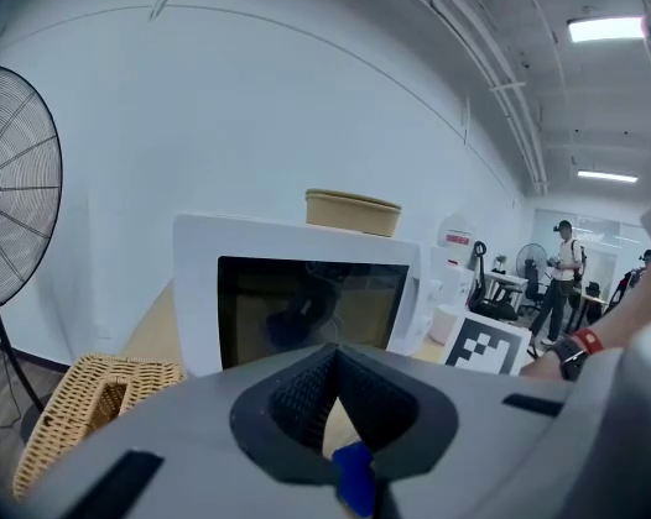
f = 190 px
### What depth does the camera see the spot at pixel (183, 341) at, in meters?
The spot at pixel (183, 341) sits about 0.169 meters away.

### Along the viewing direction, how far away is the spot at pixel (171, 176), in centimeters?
Its depth is about 66.4 centimeters.

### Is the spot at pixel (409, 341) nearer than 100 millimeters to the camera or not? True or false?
False

